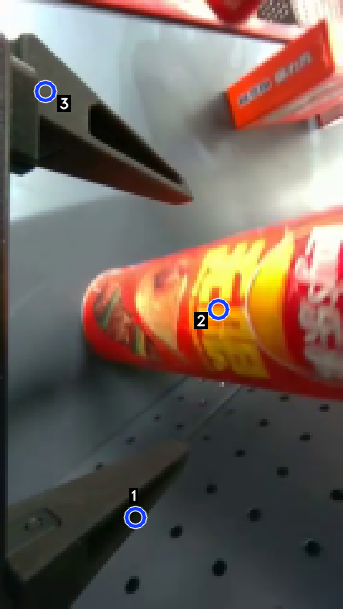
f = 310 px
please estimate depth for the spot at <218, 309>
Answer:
about 116 mm
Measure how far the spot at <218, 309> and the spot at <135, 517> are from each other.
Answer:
about 71 mm
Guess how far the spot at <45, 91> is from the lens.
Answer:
about 65 mm
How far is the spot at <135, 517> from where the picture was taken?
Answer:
about 90 mm
